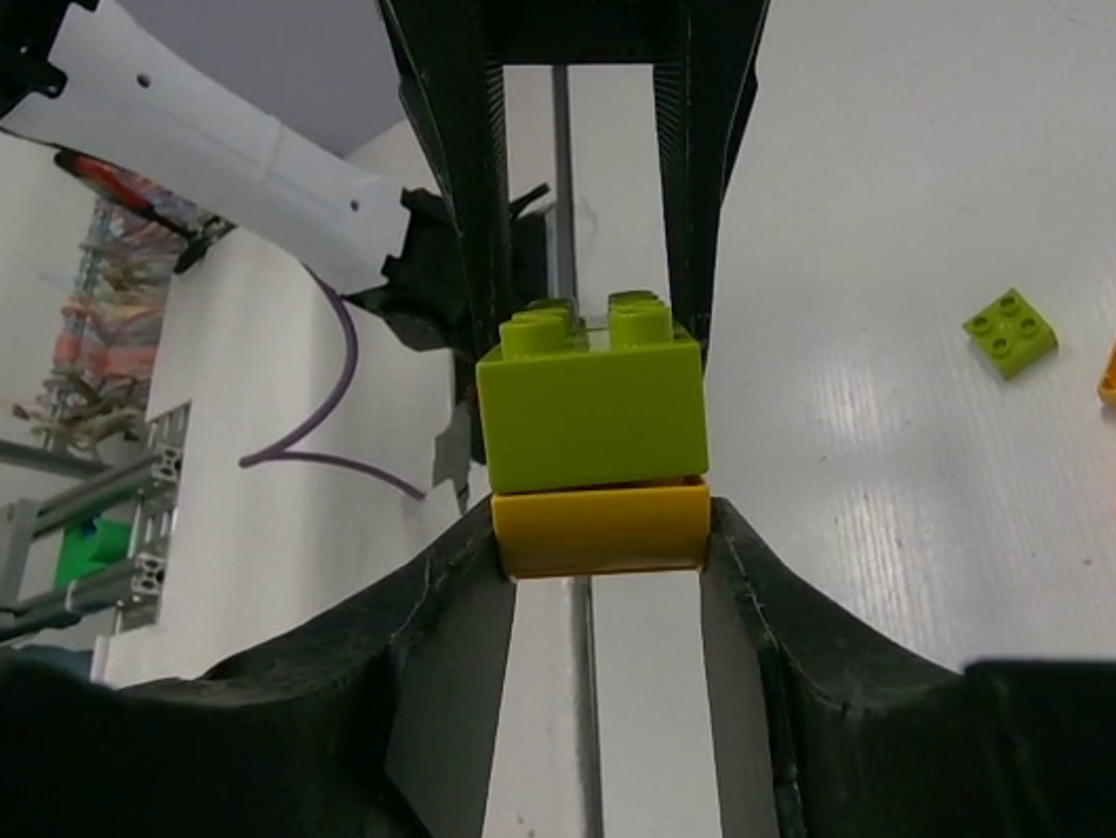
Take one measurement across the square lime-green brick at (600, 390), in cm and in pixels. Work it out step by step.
Actual span ≈ 3.1 cm
Opposite edges: (481, 403), (701, 380)
Span in the image = √((701 - 481)² + (403 - 380)²) = 221 px
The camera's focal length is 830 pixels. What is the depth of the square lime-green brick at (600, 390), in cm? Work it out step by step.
Depth = focal length × actual span / span in the image = 830 × 3.1 / 221 = 11.6 cm
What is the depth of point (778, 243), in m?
0.532
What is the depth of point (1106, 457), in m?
0.386
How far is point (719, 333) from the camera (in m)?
0.535
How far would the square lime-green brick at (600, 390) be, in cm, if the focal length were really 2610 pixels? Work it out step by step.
Depth = focal length × actual span / span in the image = 2610 × 3.1 / 221 = 36.6 cm
